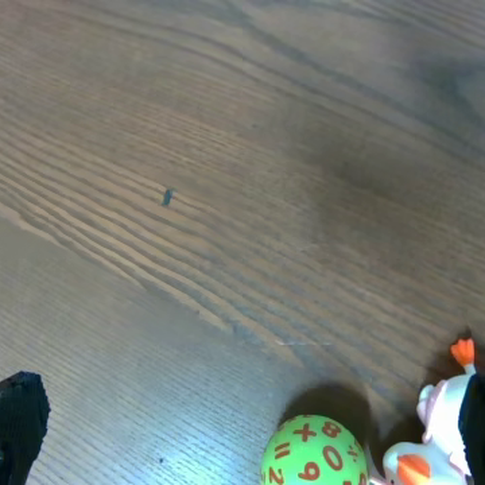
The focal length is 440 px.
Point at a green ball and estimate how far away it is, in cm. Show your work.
Position in the image: (313, 456)
Edge pixels: (266, 449), (361, 449)
Apparent size = 361 - 266 = 95 px
Actual size: about 5.8 cm
Depth = focal length * actual size / apparent size = 440 * 5.8 / 95 = 26.9 cm
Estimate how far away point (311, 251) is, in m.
0.33
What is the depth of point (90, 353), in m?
0.34
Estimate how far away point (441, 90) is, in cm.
34.6
